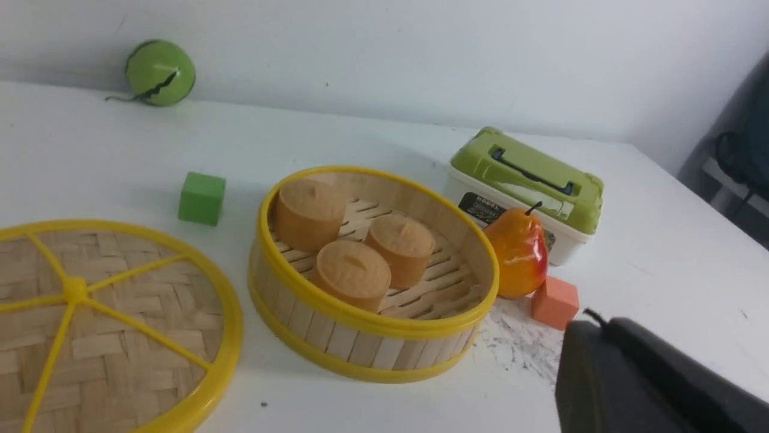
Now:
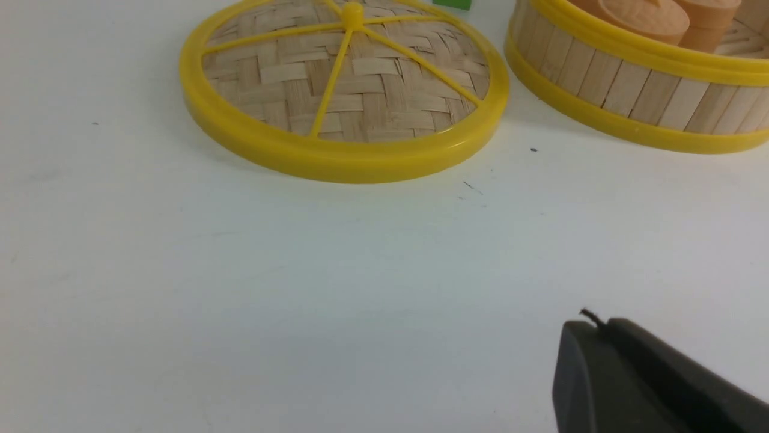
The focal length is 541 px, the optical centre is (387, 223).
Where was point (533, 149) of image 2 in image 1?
[263, 403]
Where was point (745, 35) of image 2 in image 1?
[448, 253]
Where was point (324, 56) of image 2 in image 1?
[40, 340]
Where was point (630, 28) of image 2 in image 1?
[342, 292]
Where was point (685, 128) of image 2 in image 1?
[392, 368]
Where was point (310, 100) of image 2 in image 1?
[20, 399]
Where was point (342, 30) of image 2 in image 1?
[64, 302]
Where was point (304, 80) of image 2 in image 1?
[14, 375]
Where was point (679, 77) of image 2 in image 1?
[380, 336]
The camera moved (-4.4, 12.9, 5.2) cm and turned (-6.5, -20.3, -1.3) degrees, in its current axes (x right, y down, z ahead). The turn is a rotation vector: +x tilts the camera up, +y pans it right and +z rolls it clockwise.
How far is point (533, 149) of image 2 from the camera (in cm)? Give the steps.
In image 1: (263, 403)
Lens distortion: small
Corrected for the turn = (263, 403) rotated by (6.5, 20.3, 1.3) degrees = (455, 333)
Parallax in y = 333 − 149 = 184 px
Pixels from centre = 333 − 223 = 110 px
Depth = (focal length × move down − pixels from centre × move ahead) / parallax = (541 × 12.9 − 110 × 5.2) / 184 = (6978.9 − 572) / 184 = 6406.9 / 184 = 34.8 cm
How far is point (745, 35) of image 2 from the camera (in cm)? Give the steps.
In image 1: (448, 253)
Lens distortion: small
Corrected for the turn = (448, 253) rotated by (6.5, 20.3, 1.3) degrees = (660, 195)
Parallax in y = 195 − 35 = 160 px
Pixels from centre = 195 − 223 = -28 px
Depth = (focal length × move down − pixels from centre × move ahead) / parallax = (541 × 12.9 − (-28) × 5.2) / 160 = (6978.9 − (-145.6)) / 160 = 7124.5 / 160 = 44.5 cm
